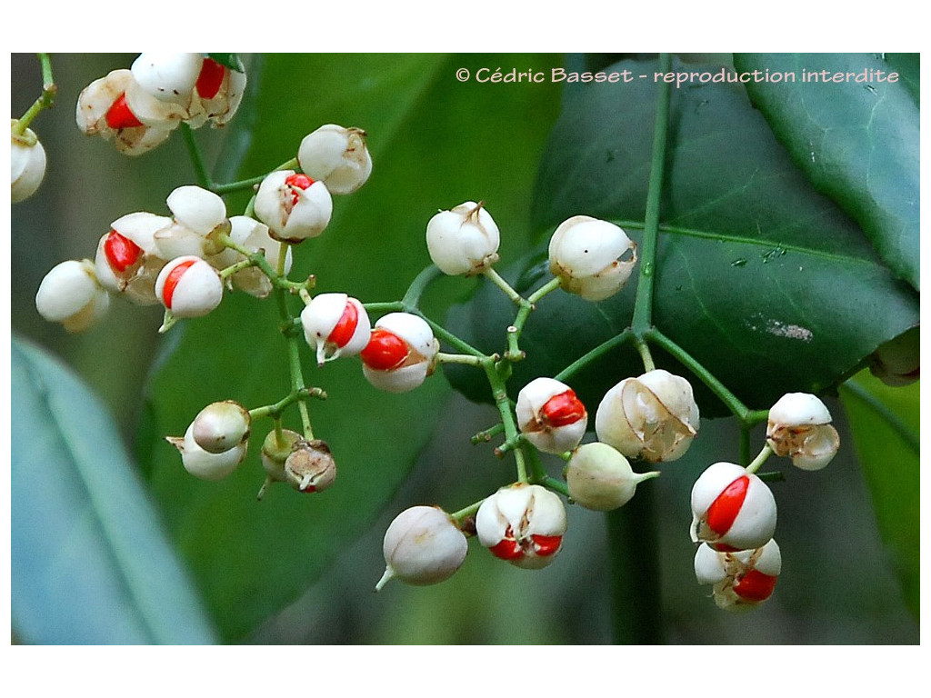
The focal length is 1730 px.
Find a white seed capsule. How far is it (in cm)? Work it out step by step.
Pixel: (649, 417)
Endpoints: (595, 422), (697, 413)
Size in pixels = √((697 - 595)² + (422 - 413)²) = 102 px
Actual size ≈ 1.2 cm
Distance = focal length × actual size / size in pixels = 1730 × 1.2 / 102 = 20.4 cm
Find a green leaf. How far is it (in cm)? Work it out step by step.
Pixel: (359, 264)
Endpoints: (210, 608), (448, 59)
Size in pixels = √((448 - 210)² + (608 - 59)²) = 598 px
Actual size ≈ 9.0 cm
Distance = focal length × actual size / size in pixels = 1730 × 9.0 / 598 = 26.0 cm
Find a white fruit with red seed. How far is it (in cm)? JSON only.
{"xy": [189, 286], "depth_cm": 19.9}
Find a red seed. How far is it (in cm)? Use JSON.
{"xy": [727, 505], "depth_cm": 19.7}
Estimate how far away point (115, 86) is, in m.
0.216
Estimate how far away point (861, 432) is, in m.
0.254
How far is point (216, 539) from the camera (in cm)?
26.7
